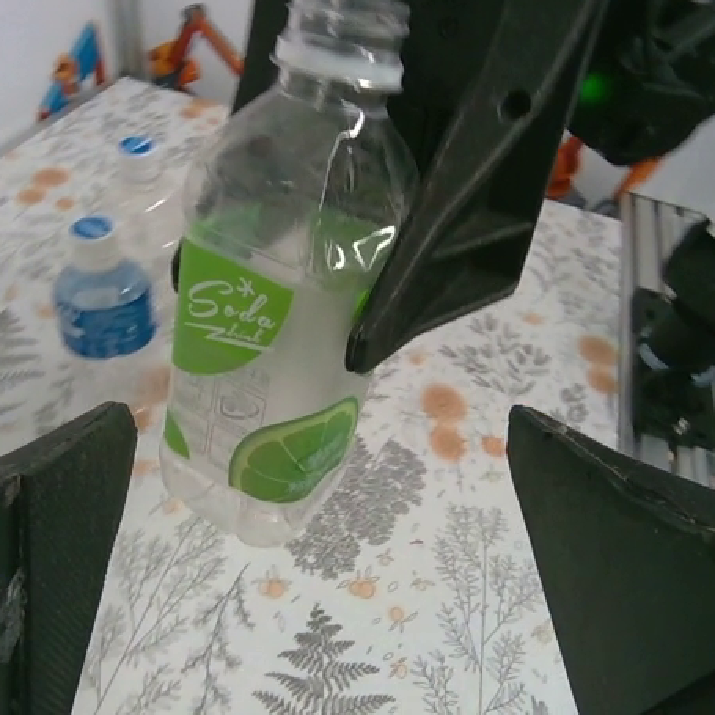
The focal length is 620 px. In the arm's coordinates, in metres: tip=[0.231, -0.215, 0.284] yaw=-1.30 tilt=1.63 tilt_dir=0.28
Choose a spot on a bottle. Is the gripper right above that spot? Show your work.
Bottle: pixel (299, 192)
Where the gripper would land: (279, 705)
Offset right in the picture ≈ -0.008 m (as if seen from straight overhead; perspective puts the point's pixel right of the landing spot)
Offset up in the picture ≈ 0.036 m
Picture right, in the arm's axes = (cos(yaw), sin(yaw)) = (cos(-1.30), sin(-1.30)) = (0.267, -0.964)
Picture up, in the arm's axes = (-sin(yaw), cos(yaw)) = (0.964, 0.267)
Move = offset right * picture right + offset up * picture up = -0.008 * (0.267, -0.964) + 0.036 * (0.964, 0.267) = (0.033, 0.017) m
Goal = tip + move = (0.231, -0.215) + (0.033, 0.017) = (0.264, -0.198) m
Length of the move = sqrt(0.033^2 + 0.017^2) = 0.037 m
Lined up (within 0.02 m)? 0.037 >= 0.02, so no
